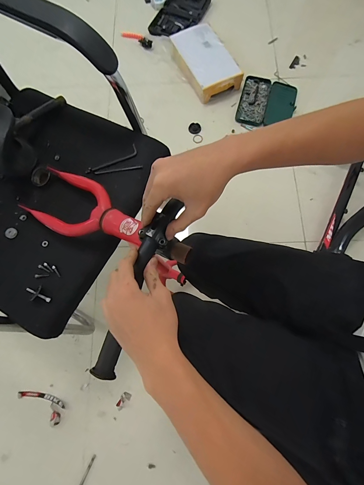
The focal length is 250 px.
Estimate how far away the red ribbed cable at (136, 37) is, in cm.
124.5
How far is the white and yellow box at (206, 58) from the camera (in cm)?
113.9
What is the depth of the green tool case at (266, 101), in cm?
116.0
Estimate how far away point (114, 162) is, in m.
0.549
